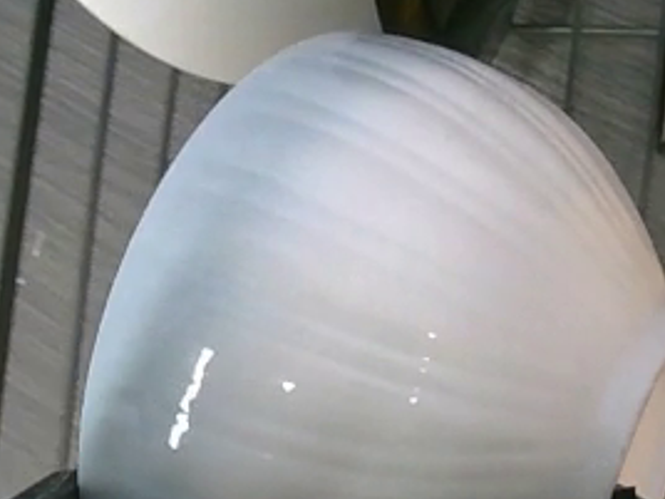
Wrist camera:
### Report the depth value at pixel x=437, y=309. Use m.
0.123 m

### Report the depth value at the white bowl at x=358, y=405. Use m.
0.118 m

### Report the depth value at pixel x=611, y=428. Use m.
0.128 m

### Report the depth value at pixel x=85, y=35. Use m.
0.433 m

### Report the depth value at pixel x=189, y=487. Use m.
0.120 m

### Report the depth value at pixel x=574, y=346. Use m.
0.128 m

